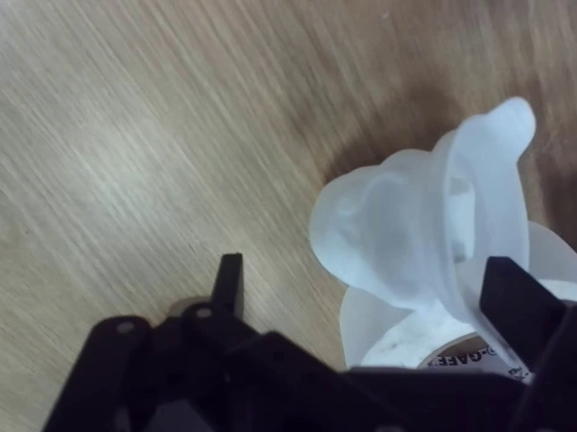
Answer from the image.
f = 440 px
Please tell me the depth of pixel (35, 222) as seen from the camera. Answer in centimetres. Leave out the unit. 21.7
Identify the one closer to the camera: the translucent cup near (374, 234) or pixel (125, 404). pixel (125, 404)
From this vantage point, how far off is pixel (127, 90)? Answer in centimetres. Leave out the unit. 18.3
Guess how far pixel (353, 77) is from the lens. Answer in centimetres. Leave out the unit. 18.1
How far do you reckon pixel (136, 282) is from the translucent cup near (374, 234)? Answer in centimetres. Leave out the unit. 13.8
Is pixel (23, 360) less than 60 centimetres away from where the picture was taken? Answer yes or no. yes
